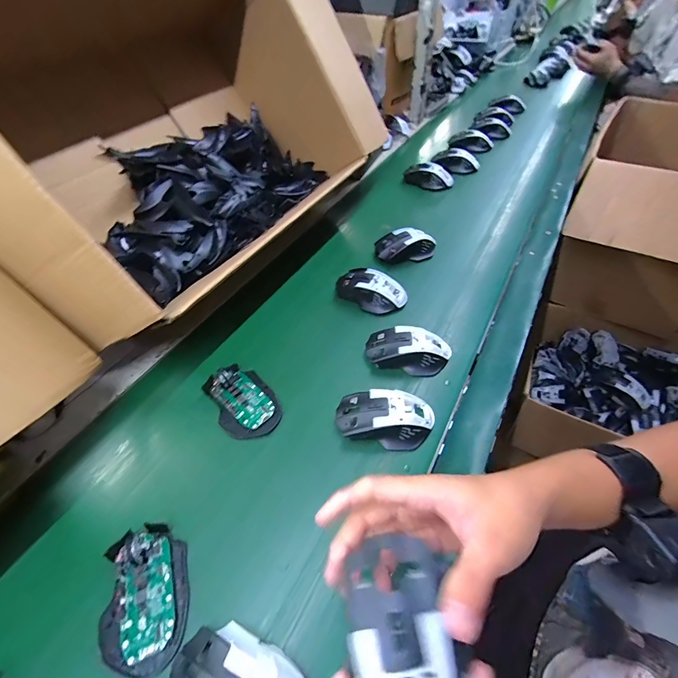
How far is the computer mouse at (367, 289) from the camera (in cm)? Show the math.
Opposite edges: (341, 275), (403, 308)
True span ≈ 11.5 cm
Apparent span = √((403 − 341)² + (308 − 275)²) = 70 px
Focal length ≈ 350 px
Depth = focal length × true span ÷ apparent span = 350 × 11.5 ÷ 70 = 57.5 cm
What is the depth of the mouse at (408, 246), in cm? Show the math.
Opposite edges: (374, 249), (436, 242)
True span ≈ 11.5 cm
Apparent span = √((436 − 374)² + (249 − 242)²) = 62 px
Depth = focal length × true span ÷ apparent span = 350 × 11.5 ÷ 62 = 64.9 cm
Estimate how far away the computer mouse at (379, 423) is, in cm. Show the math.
Opposite edges: (339, 404), (431, 430)
True span ≈ 11.7 cm
Apparent span = √((431 − 339)² + (430 − 404)²) = 96 px
Depth = focal length × true span ÷ apparent span = 350 × 11.7 ÷ 96 = 42.7 cm
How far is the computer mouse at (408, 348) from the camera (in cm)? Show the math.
Opposite edges: (367, 341), (450, 359)
True span ≈ 11.9 cm
Apparent span = √((450 − 367)² + (359 − 341)²) = 85 px
Depth = focal length × true span ÷ apparent span = 350 × 11.9 ÷ 85 = 49.0 cm
